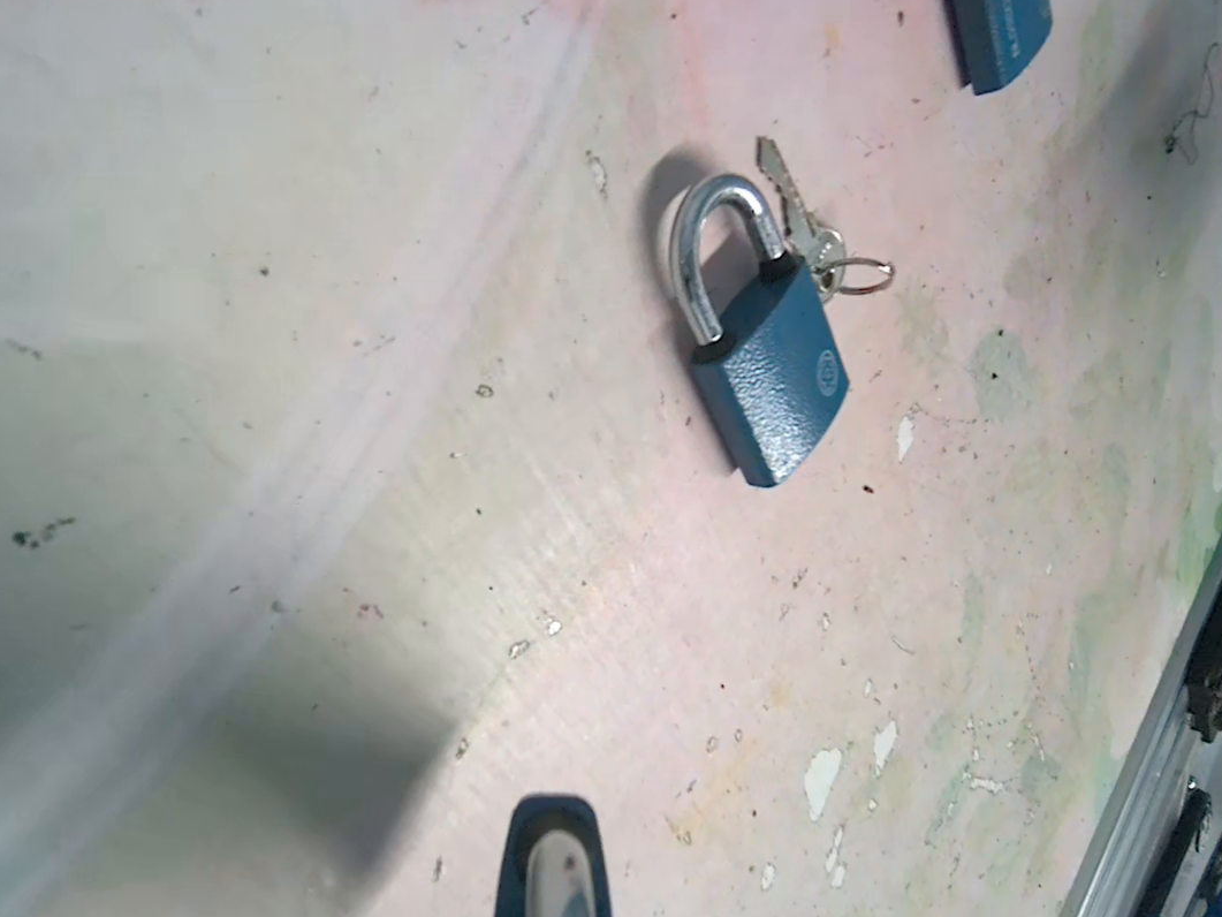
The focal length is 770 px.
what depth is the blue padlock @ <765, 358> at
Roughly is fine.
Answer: about 7 in
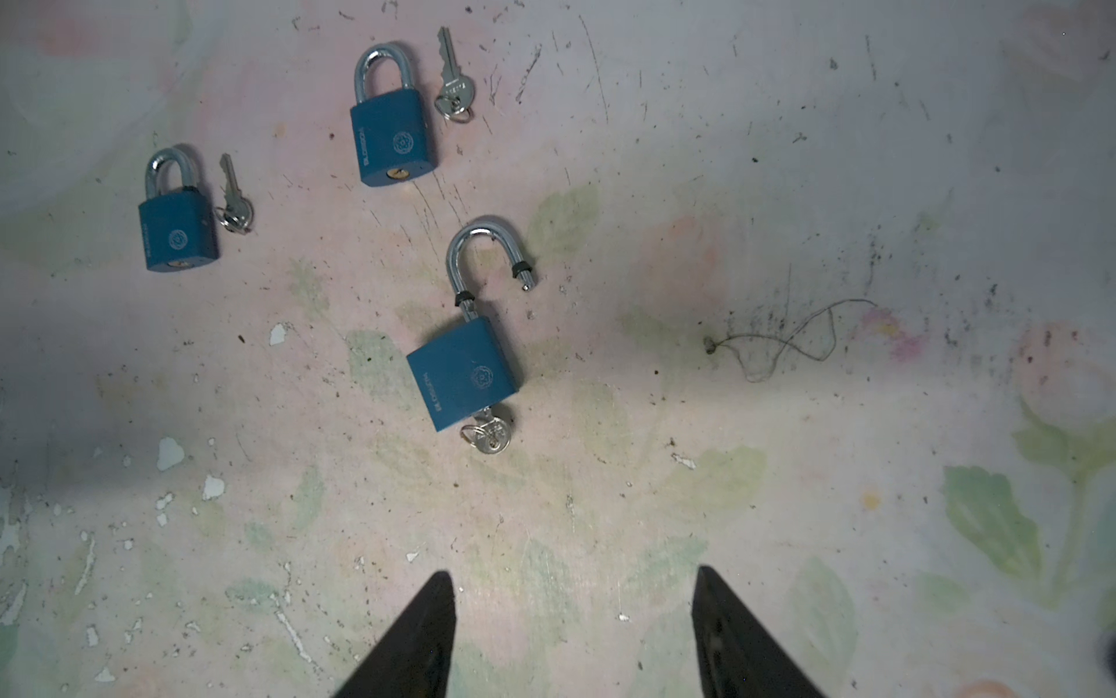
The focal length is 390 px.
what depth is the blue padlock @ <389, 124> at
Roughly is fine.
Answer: about 8 in
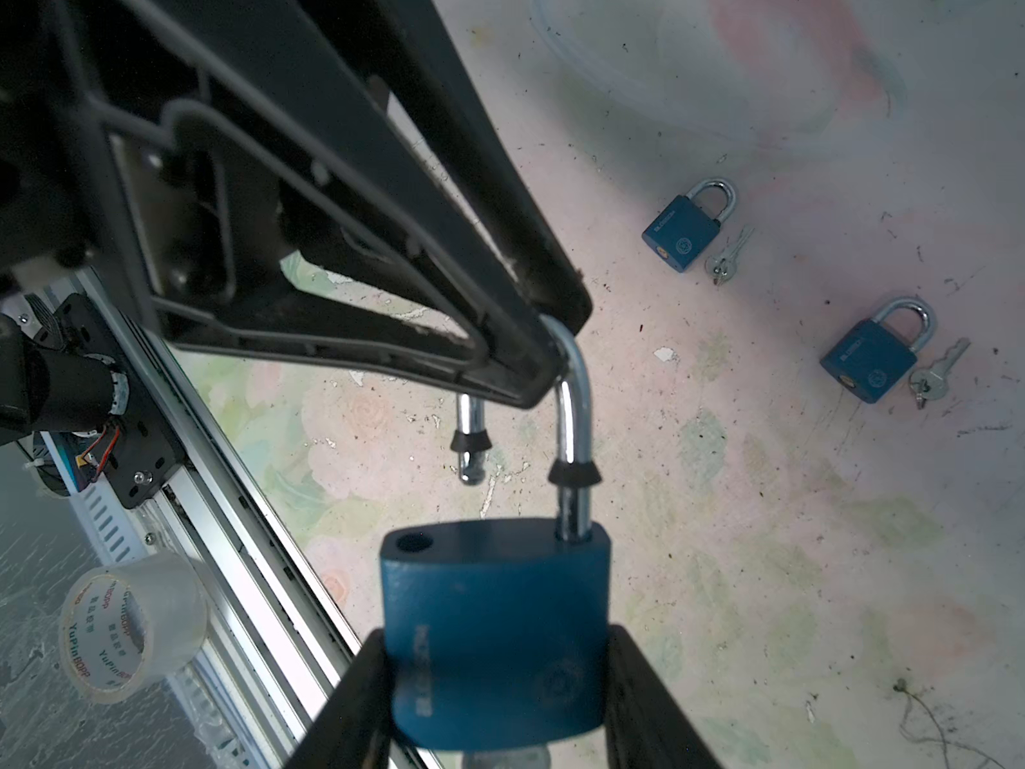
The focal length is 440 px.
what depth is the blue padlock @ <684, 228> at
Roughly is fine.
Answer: about 12 in
